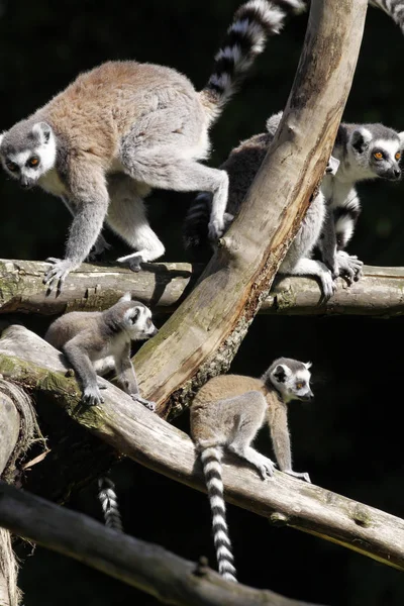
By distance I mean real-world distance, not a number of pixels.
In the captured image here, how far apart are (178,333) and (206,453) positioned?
0.97 m

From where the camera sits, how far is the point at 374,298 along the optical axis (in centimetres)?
956

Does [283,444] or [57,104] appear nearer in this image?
[283,444]

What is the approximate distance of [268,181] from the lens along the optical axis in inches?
323

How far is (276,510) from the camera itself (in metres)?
6.97

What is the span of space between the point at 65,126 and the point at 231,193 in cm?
106

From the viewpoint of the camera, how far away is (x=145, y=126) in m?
9.71

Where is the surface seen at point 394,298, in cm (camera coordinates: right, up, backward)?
(110, 3, -958)

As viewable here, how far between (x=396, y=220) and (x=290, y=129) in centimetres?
538

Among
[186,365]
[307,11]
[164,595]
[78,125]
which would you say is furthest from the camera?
[307,11]

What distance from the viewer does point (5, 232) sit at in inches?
589

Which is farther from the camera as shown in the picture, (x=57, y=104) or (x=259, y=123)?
(x=259, y=123)

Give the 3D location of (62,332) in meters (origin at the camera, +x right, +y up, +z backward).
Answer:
(-0.67, -0.14, -7.96)

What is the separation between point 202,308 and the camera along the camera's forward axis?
812 centimetres

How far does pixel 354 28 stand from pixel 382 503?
21.8ft

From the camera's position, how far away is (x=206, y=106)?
10750mm

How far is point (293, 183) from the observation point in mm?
8195

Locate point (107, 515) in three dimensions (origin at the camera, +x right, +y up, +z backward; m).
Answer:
(-0.45, -1.01, -7.94)

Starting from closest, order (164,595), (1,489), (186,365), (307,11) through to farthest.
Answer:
(164,595) < (1,489) < (186,365) < (307,11)

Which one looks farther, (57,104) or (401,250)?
(401,250)

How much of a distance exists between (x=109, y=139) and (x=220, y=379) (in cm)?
205

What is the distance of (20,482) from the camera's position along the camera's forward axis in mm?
7348

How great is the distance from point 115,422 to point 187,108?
11.6ft
